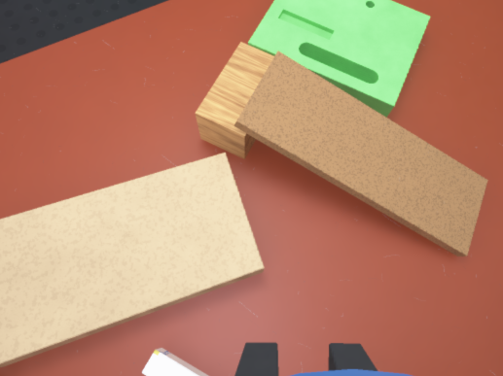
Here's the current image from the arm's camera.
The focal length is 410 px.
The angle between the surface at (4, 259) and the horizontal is 0°.
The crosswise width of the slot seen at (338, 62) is 2 cm.
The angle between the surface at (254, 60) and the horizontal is 0°.
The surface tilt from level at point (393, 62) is 0°.
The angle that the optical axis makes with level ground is 72°.
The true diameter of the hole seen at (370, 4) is 1 cm.
